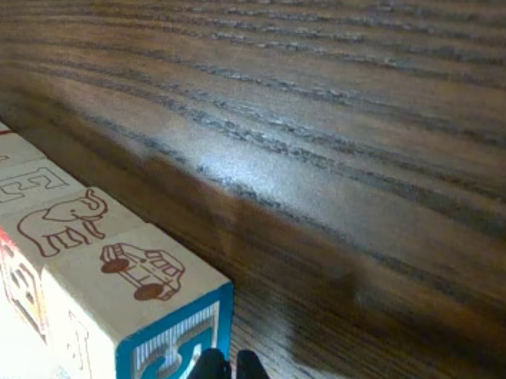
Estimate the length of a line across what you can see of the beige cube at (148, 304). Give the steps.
Actual size ≈ 4.0 cm
Endpoints: (65, 370), (204, 262)
Apparent size = √((204 - 65)² + (370 - 262)²) = 176 px
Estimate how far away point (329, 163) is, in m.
0.073
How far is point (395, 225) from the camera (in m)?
0.068
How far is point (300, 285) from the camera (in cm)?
8.7
